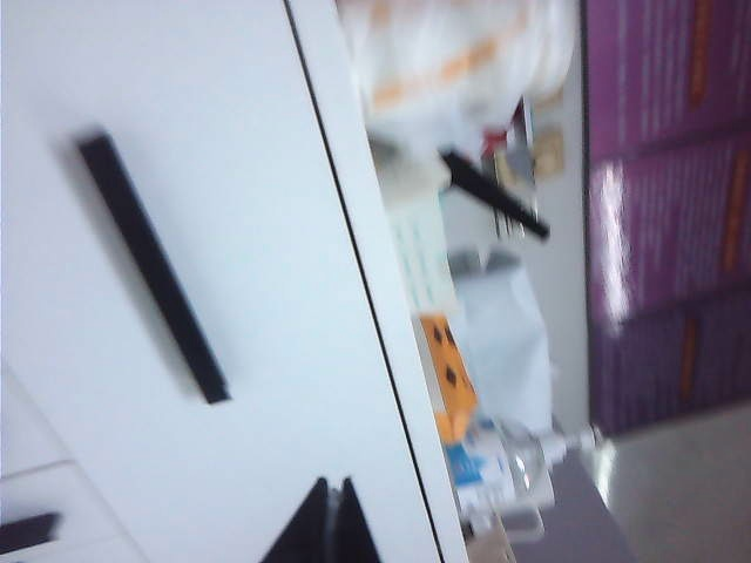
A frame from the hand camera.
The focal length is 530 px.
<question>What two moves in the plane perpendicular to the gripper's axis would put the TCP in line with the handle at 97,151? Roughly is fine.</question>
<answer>Left 11 cm; up 2 cm.</answer>
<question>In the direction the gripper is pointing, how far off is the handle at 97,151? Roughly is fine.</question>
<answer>16 cm.</answer>
